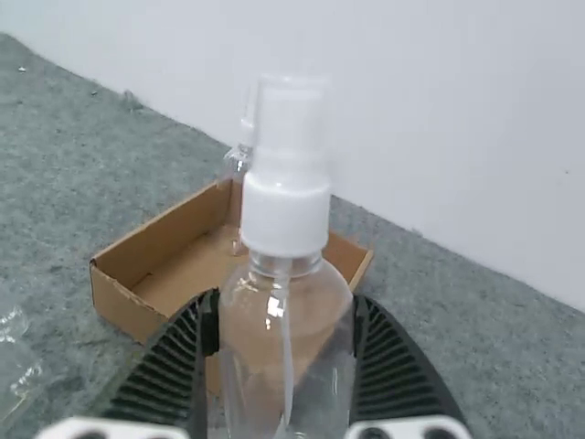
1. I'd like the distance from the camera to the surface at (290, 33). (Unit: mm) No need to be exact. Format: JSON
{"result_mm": 447}
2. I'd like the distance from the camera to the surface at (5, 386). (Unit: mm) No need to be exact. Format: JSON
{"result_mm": 253}
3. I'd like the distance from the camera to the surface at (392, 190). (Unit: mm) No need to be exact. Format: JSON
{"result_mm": 483}
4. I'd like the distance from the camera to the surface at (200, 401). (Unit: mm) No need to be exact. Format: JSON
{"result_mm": 87}
